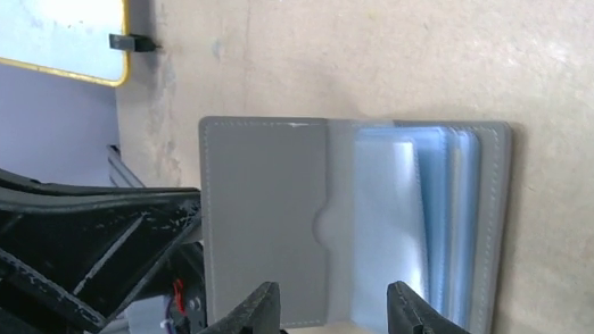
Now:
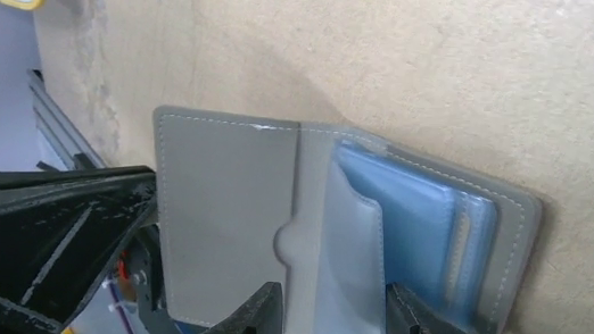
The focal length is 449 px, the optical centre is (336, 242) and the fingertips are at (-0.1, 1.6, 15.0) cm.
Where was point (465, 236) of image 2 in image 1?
[458, 169]
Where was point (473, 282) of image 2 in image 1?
[467, 212]
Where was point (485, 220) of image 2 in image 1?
[471, 150]
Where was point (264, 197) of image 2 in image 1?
[300, 180]
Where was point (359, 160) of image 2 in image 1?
[373, 137]
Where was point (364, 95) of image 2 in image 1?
[376, 91]
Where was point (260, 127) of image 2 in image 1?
[293, 125]
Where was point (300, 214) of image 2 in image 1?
[334, 197]
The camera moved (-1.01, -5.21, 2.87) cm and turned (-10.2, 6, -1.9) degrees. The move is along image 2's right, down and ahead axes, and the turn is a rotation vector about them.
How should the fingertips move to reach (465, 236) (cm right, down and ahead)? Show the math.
Same point in image 1: (458, 169)
Lens distortion: small
With the camera's turn undone = (458, 169) rotated by (10.2, -6, 1.9) degrees = (417, 90)
Disparity in y = 90 - 236 = -146 px
Pixels from centre = 90 - 242 = -152 px
Depth = (focal length × move down - pixels from centre × move ahead) / disparity = (449 × (-5.21) - (-152) × 2.87) / (-146) = (-2339.29 - (-436.24)) / (-146) = -1903.05 / (-146) = 13.0 cm
Right of the camera = (x - centre x) × depth / focal length = (465 - 336) × 13.0 / 449 = 3.7 cm
Down from the camera = (y - centre y) × depth / focal length = (236 - 242) × 13.0 / 449 = -0.2 cm
From the fingertips = (right, down, depth) - fingertips = (3.7, -0.2, 13.0) - (-0.1, 1.6, 15.0) = (3.8, -1.8, -2.0) cm
Between the fingers? no
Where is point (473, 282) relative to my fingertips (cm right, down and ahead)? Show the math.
Same point in image 1: (467, 212)
Lens distortion: small
With the camera's turn undone = (467, 212) rotated by (10.2, -6, 1.9) degrees = (422, 135)
Disparity in y = 135 - 282 = -147 px
Pixels from centre = 135 - 242 = -107 px
Depth = (focal length × move down - pixels from centre × move ahead) / disparity = (449 × (-5.21) - (-107) × 2.87) / (-147) = (-2339.29 - (-307.09)) / (-147) = -2032.2 / (-147) = 13.8 cm
Right of the camera = (x - centre x) × depth / focal length = (473 - 336) × 13.8 / 449 = 4.2 cm
Down from the camera = (y - centre y) × depth / focal length = (282 - 242) × 13.8 / 449 = 1.2 cm
From the fingertips = (right, down, depth) - fingertips = (4.2, 1.2, 13.8) - (-0.1, 1.6, 15.0) = (4.3, -0.4, -1.2) cm
Between the fingers? maybe
